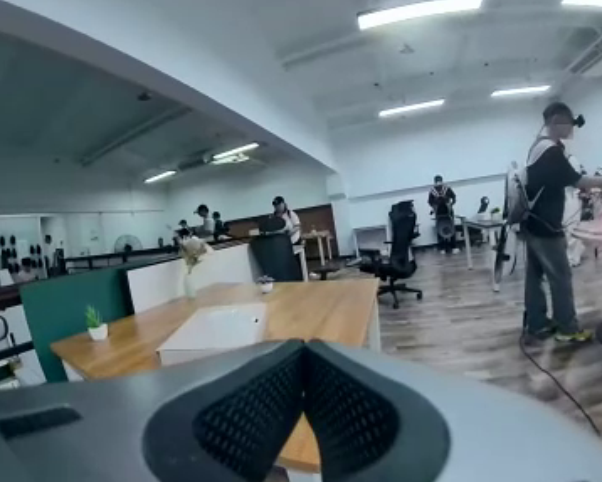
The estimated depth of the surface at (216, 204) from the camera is 6.078 m.
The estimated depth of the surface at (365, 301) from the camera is 0.924 m.
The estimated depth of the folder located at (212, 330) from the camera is 0.672 m.
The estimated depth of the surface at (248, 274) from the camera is 1.932 m.
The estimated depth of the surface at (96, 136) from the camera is 4.251 m.
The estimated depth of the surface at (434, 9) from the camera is 1.534 m.
